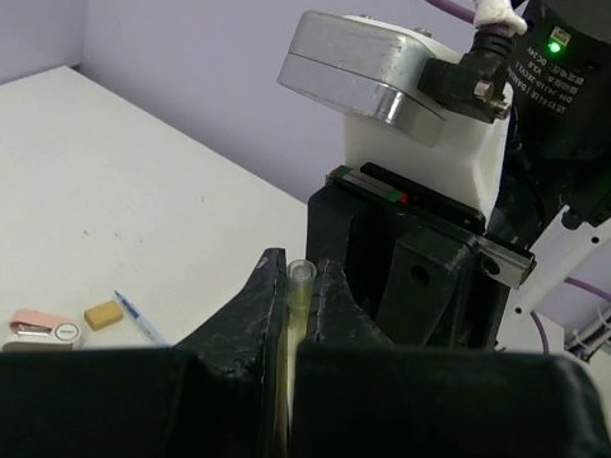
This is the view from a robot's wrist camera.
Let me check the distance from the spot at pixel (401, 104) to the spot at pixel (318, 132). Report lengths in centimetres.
70.0 centimetres

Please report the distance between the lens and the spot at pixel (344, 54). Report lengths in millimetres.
131 millimetres

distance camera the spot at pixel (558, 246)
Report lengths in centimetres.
48.2 centimetres

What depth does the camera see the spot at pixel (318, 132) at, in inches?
32.1 inches

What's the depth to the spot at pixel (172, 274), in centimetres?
62.4 centimetres

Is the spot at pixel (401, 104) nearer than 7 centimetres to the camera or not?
no

